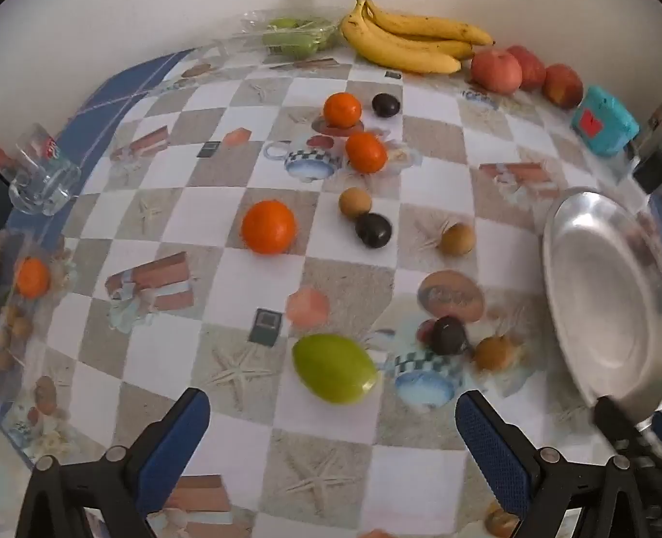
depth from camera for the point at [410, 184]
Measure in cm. 24.7 cm, roughly.
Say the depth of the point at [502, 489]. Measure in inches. I'd estimate 2.3 in.
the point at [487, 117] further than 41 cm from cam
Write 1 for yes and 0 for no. 0
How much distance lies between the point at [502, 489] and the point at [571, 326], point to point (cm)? Around 20.2 cm.
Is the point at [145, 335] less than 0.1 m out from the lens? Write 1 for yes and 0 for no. 0
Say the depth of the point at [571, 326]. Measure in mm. That's 188 mm.
